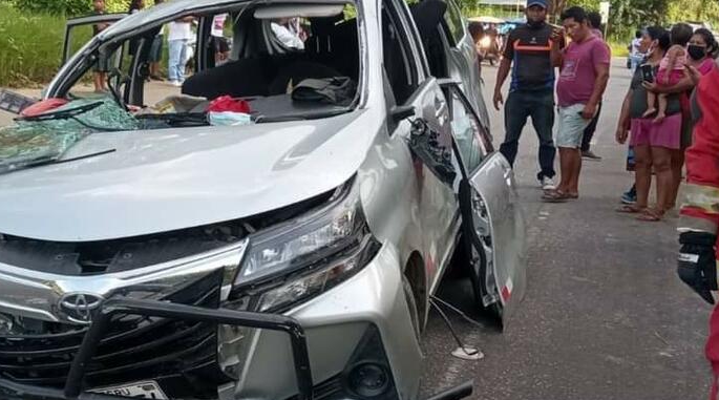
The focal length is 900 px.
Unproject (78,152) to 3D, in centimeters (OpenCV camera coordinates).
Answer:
(-100, -17, 327)

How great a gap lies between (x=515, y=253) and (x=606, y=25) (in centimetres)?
5479

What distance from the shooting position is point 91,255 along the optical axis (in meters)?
2.72

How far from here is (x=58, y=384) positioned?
8.72 feet

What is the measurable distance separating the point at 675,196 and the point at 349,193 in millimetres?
5677

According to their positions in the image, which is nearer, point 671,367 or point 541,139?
point 671,367

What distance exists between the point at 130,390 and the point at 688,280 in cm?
168

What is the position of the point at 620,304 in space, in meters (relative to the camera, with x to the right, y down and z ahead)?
(1.55, 0.62, 5.25)

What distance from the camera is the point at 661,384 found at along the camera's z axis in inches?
160

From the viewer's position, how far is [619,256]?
636 centimetres

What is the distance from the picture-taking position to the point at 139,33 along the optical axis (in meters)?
4.35

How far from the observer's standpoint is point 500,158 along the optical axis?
15.4 ft

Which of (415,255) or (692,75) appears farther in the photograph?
(692,75)

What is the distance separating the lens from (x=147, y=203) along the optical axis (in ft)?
8.90

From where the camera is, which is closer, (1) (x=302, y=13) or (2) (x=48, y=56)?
(1) (x=302, y=13)

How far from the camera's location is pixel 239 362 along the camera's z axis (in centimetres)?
264

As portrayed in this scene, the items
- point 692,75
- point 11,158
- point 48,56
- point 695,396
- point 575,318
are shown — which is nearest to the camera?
point 11,158

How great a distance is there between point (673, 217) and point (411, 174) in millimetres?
4973

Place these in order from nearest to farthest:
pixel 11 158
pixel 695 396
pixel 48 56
pixel 11 158 → pixel 695 396 → pixel 48 56

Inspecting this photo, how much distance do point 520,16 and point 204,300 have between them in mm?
48119

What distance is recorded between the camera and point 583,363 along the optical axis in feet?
14.2

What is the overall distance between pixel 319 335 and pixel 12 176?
1216 millimetres

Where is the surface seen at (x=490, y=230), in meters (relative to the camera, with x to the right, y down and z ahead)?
(0.58, 0.13, 3.93)
